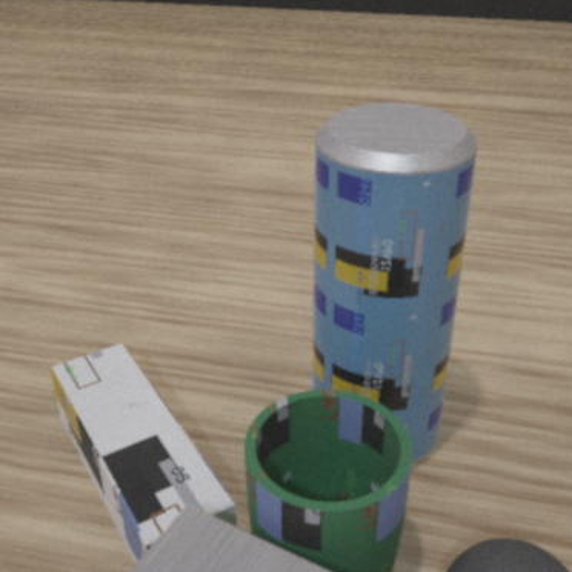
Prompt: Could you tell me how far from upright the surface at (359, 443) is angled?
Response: 1°

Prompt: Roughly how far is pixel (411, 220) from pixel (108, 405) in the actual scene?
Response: 13.6 centimetres

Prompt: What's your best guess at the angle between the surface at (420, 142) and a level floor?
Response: 0°

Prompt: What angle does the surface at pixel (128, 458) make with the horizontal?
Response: 0°

